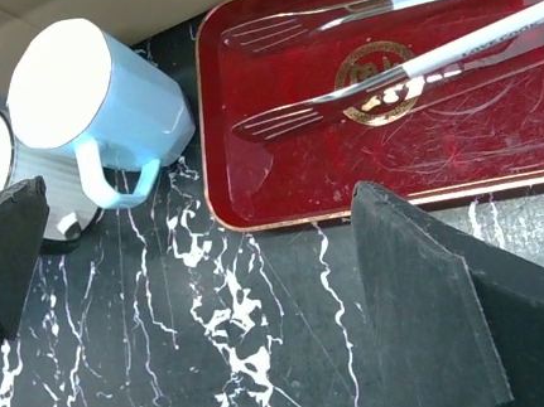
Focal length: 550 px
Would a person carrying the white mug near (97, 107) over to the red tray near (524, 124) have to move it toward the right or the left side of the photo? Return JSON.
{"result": "right"}

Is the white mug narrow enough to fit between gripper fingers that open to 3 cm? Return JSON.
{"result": false}

